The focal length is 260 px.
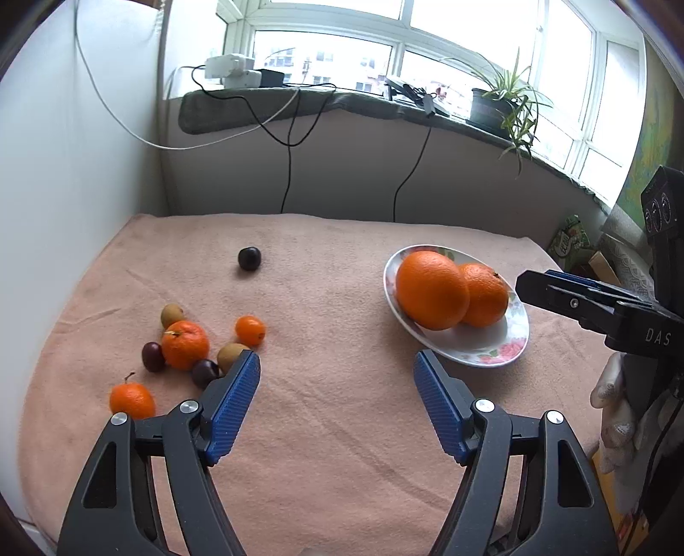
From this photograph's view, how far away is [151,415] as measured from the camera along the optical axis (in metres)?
0.139

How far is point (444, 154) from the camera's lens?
1.578 feet

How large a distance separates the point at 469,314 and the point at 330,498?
0.671 feet

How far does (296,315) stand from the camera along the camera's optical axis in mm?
247

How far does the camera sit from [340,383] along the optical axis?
19.9cm

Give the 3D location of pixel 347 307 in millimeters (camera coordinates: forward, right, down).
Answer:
(265, 10, 23)

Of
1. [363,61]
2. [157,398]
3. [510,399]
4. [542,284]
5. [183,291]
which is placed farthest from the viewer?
[363,61]

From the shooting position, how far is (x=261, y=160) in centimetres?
44.1

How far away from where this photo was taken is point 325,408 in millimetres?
181

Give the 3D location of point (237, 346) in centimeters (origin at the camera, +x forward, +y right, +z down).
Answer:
(18.5, -7.5, 4.7)

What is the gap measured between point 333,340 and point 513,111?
0.589 meters

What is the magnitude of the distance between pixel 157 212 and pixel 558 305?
23.73 inches

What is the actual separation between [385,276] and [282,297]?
0.106 m

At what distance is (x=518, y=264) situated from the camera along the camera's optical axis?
0.397 m

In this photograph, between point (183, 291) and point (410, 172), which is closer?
point (183, 291)

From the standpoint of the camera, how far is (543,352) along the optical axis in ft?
0.792

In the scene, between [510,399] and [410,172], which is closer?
[510,399]
